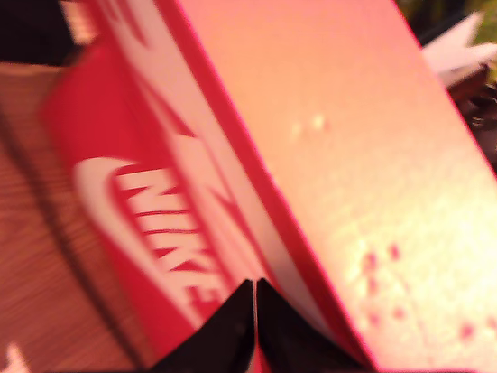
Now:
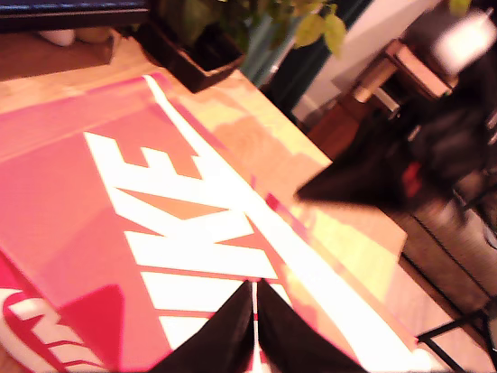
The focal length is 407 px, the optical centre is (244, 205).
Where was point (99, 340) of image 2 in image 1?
[198, 214]
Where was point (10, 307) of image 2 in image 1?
[120, 178]
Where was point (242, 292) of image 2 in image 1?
on the gripper
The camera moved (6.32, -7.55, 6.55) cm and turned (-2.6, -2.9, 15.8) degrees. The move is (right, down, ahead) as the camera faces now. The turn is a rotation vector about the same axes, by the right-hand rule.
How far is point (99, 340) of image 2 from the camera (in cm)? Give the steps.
In image 1: (198, 214)
Lens distortion: small
Without the rotation = (198, 214) rotated by (2.6, 2.9, -15.8) degrees = (220, 205)
Shift in y = 205 - 340 = -135 px
Pixels from centre = 205 - 205 = 0 px
Depth = (focal length * move down - pixels from centre * move ahead) / shift = (407 * (-7.55) - 0 * 6.55) / (-135) = (-3072.85 - 0) / (-135) = -3072.85 / (-135) = 22.8 cm
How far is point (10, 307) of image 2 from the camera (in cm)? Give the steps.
In image 1: (120, 178)
Lens distortion: small
Without the rotation = (120, 178) rotated by (2.6, 2.9, -15.8) degrees = (137, 192)
Shift in x = 137 - 10 = 127 px
Pixels from centre = 137 - 244 = -107 px
Depth = (focal length * move right - pixels from centre * move ahead) / shift = (407 * 6.32 - (-107) * 6.55) / 127 = (2572.24 - (-700.85)) / 127 = 3273.09 / 127 = 25.8 cm
